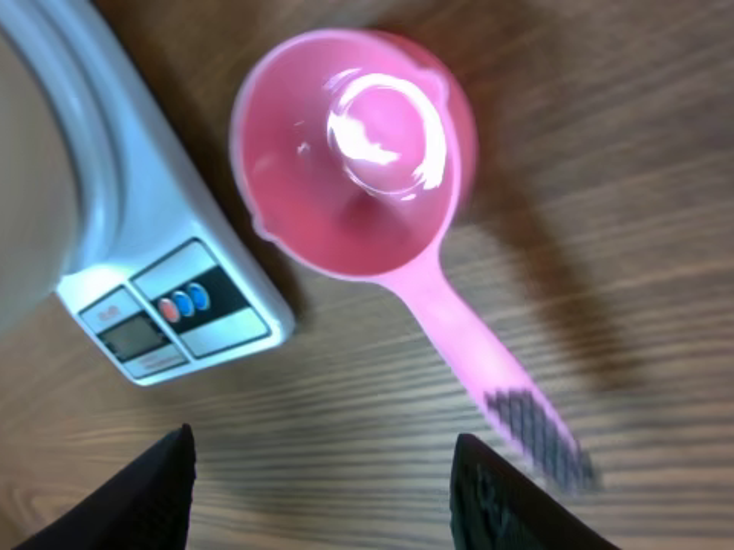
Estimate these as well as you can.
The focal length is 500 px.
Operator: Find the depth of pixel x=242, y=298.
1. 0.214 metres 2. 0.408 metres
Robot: 1
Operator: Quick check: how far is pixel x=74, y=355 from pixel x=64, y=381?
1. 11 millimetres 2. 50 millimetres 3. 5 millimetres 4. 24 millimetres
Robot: 2
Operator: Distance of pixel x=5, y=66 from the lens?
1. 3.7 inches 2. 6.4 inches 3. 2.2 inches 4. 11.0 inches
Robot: 2
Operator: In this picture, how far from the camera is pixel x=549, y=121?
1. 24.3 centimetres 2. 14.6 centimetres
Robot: 2
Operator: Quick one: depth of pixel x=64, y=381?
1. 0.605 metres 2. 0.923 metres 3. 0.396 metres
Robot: 3
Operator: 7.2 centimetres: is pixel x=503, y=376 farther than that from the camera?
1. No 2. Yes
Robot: 2
